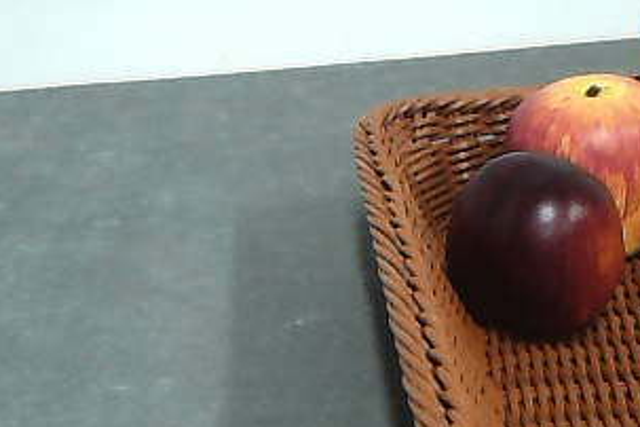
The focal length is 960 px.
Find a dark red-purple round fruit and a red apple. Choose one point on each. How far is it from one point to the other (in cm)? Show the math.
Dark red-purple round fruit: at (533, 231), depth ≈ 32.8 cm
Red apple: at (605, 121), depth ≈ 36.5 cm
Offset across the image ≈ 5.9 cm
Depth offset = 36.5 − 32.8 = 3.7 cm
Straight-line distance = √(offset across the image² + depth offset²) = √(5.9² + 3.7²) = 7.0 cm
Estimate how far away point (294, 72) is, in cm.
69.7
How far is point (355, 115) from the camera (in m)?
0.614
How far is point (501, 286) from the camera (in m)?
0.339
